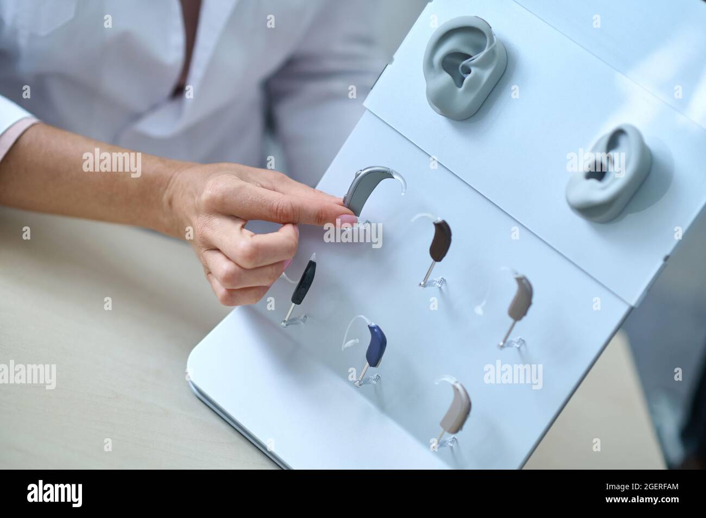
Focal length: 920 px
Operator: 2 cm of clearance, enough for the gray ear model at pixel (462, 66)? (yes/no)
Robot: No.
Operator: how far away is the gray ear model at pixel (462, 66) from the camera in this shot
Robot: Depth: 0.544 m.
